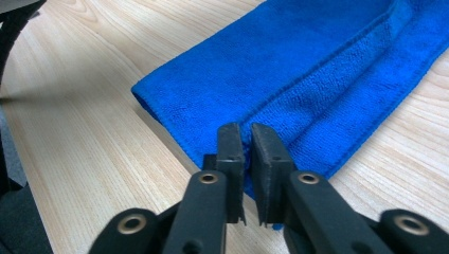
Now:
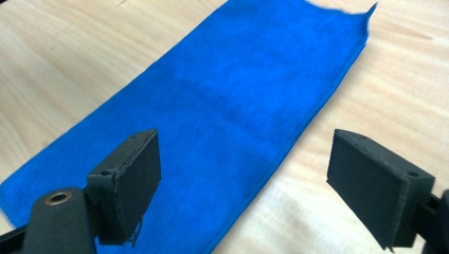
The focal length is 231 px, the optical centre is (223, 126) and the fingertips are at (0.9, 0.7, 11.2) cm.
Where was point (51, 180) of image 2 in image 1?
[180, 83]
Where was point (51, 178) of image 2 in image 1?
[180, 81]
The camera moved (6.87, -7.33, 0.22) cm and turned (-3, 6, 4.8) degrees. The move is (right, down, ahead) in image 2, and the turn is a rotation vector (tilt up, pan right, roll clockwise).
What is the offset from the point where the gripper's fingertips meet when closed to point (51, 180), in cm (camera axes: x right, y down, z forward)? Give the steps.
In image 1: (180, 83)
Lens distortion: small
Without the rotation = (180, 83) rotated by (3, -6, -4.8) degrees = (150, 74)
Disparity in y = 74 − 180 = -106 px
Pixels from centre = 74 − 126 = -52 px
Depth = (focal length × move down − pixels from centre × move ahead) ÷ disparity = (231 × (-7.33) − (-52) × 0.22) ÷ (-106) = (-1693.23 − (-11.44)) ÷ (-106) = -1681.79 ÷ (-106) = 15.9 cm
Right of the camera = (x − centre x) × depth ÷ focal length = (51 − 223) × 15.9 ÷ 231 = -11.8 cm
Down from the camera = (y − centre y) × depth ÷ focal length = (180 − 126) × 15.9 ÷ 231 = 3.7 cm
Offset = (right, down, depth) − fingertips = (-11.8, 3.7, 15.9) − (0.9, 0.7, 11.2) = (-12.7, 3.0, 4.7) cm
Between the fingers? no
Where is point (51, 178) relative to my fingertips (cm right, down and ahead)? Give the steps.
In image 1: (180, 81)
Lens distortion: small
Without the rotation = (180, 81) rotated by (3, -6, -4.8) degrees = (149, 72)
Disparity in y = 72 − 178 = -106 px
Pixels from centre = 72 − 126 = -54 px
Depth = (focal length × move down − pixels from centre × move ahead) ÷ disparity = (231 × (-7.33) − (-54) × 0.22) ÷ (-106) = (-1693.23 − (-11.88)) ÷ (-106) = -1681.35 ÷ (-106) = 15.9 cm
Right of the camera = (x − centre x) × depth ÷ focal length = (51 − 223) × 15.9 ÷ 231 = -11.8 cm
Down from the camera = (y − centre y) × depth ÷ focal length = (178 − 126) × 15.9 ÷ 231 = 3.6 cm
Offset = (right, down, depth) − fingertips = (-11.8, 3.6, 15.9) − (0.9, 0.7, 11.2) = (-12.7, 2.9, 4.7) cm
Between the fingers? no
